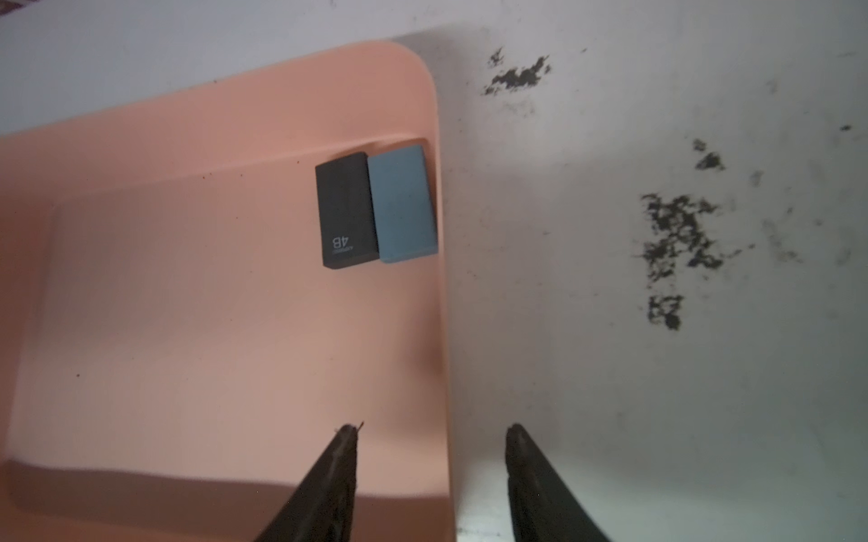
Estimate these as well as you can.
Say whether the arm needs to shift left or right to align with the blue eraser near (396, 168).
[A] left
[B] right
[A] left
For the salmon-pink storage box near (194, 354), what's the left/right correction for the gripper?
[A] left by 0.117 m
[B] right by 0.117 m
[A] left by 0.117 m
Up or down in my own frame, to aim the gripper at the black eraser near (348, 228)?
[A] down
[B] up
[B] up
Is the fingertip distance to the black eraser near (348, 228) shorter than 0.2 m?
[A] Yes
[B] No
[A] Yes
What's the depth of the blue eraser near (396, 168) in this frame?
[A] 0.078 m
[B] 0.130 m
[B] 0.130 m
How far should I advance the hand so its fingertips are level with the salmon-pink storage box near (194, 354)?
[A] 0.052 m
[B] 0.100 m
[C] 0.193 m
[A] 0.052 m
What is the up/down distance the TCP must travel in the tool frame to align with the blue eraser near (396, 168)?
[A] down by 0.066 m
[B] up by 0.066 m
[B] up by 0.066 m
